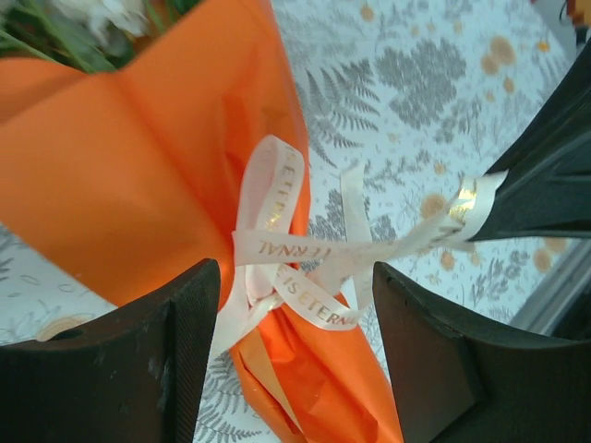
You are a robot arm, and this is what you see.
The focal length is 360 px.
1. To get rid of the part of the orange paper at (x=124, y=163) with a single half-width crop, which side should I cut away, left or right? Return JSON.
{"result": "left"}
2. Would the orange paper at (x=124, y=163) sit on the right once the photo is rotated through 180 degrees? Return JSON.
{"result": "yes"}
